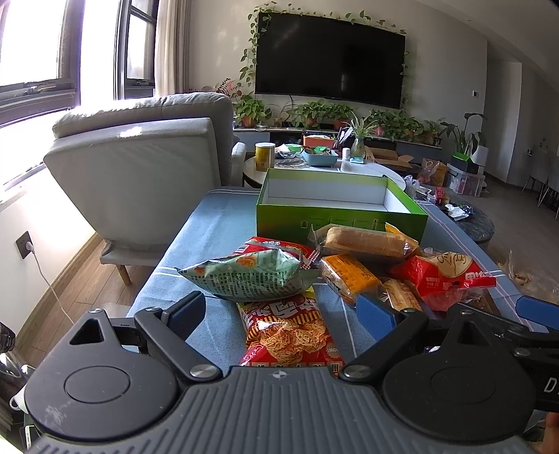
distance the blue-clothed table located at <217, 224> and pixel <239, 235>
(Unit: centimeters)
Roughly 5.8 centimeters

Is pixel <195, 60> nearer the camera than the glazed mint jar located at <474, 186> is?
This photo doesn't show any glazed mint jar.

Tell me how far it is between the empty green box located at <339, 217> and pixel <343, 34>. (Unit: centimeters)
Roughly 262.6 centimeters

Report the depth value at pixel <313, 326>. (Unit: centimeters)
Roughly 21.9 centimeters

